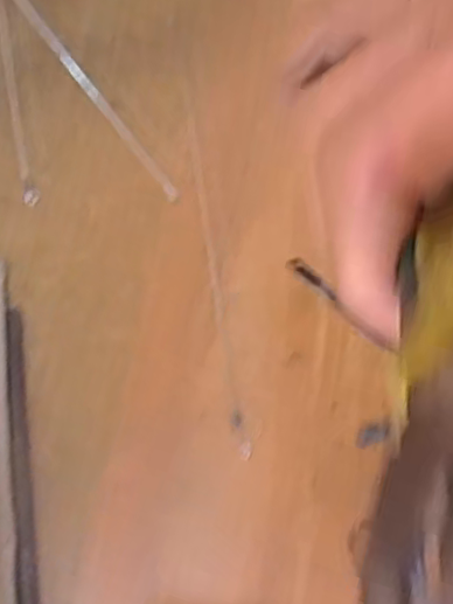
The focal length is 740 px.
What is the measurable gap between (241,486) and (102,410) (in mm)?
49

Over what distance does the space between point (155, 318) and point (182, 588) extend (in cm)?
8.2

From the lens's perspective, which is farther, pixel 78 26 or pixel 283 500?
pixel 78 26

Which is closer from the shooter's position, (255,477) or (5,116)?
(255,477)

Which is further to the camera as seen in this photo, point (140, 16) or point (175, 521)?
point (140, 16)

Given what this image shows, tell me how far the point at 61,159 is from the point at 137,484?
0.389 feet

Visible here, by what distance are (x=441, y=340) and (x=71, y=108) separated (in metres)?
0.200

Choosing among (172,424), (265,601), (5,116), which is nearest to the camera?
(265,601)

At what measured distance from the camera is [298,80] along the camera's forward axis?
171 mm

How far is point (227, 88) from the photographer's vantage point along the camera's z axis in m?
0.272

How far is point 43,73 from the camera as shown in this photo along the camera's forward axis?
0.914ft

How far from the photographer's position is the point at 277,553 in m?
0.210

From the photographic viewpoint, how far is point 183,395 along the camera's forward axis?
229 mm

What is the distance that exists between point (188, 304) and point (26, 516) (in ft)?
0.264

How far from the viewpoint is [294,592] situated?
0.205 m

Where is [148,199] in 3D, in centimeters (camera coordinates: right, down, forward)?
(-2.7, -3.5, 25.6)

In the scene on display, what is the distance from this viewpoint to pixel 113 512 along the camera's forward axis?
220mm

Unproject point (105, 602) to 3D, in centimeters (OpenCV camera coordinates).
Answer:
(-3.4, 8.4, 20.8)

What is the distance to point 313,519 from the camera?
212 mm

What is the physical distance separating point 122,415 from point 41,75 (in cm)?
13.4

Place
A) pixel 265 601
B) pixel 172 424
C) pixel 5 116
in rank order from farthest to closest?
pixel 5 116 > pixel 172 424 > pixel 265 601

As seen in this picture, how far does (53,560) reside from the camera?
0.215 meters

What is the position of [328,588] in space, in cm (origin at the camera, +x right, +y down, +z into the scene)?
(2.9, 8.0, 20.5)
